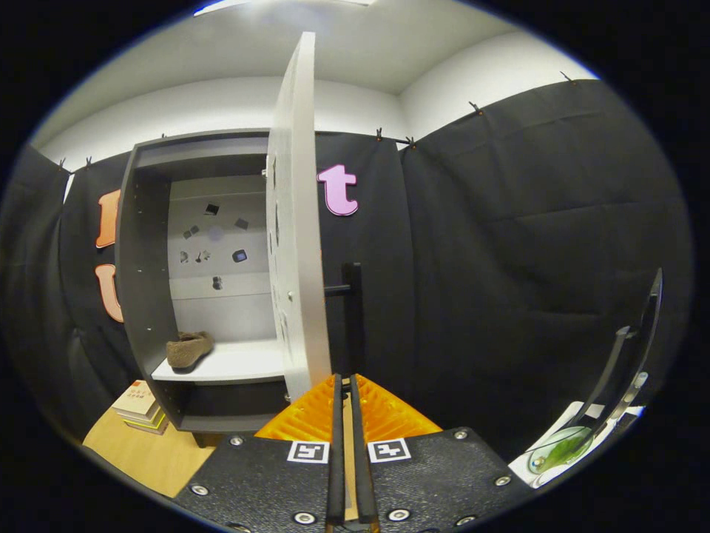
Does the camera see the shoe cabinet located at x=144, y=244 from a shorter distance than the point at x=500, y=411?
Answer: Yes.
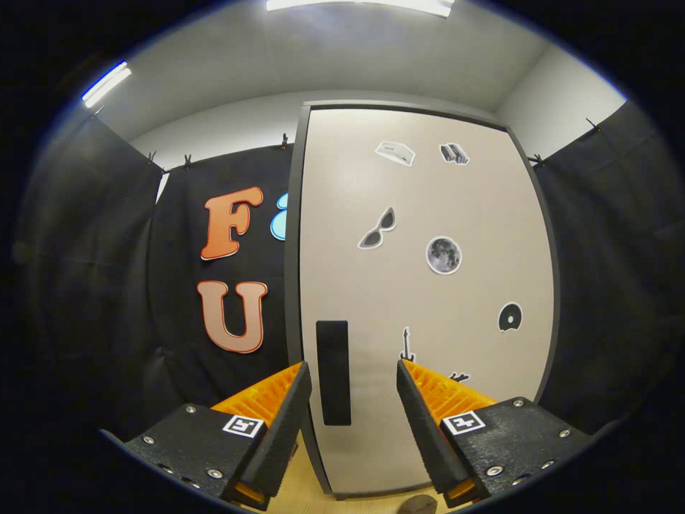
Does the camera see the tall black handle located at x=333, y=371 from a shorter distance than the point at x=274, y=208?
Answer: Yes.
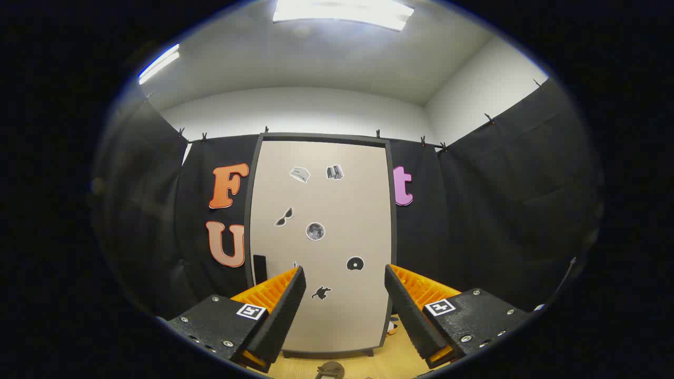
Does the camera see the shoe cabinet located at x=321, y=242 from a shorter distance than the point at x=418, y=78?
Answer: Yes.
